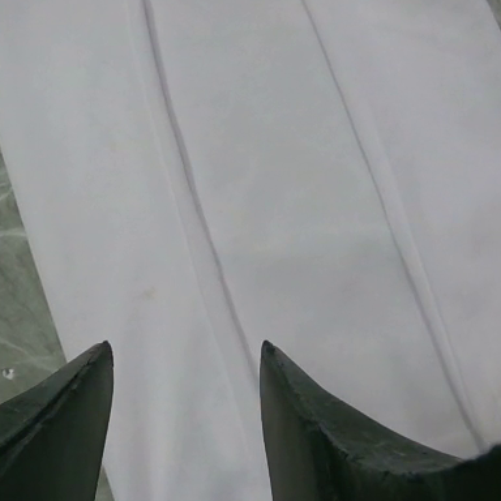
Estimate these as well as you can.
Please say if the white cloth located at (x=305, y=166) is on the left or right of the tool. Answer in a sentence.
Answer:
To reach the white cloth, the hand has to go right.
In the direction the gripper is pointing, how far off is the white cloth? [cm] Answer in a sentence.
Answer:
Looking down the gripper's axis, the fingertips are behind the white cloth by 14.1cm.
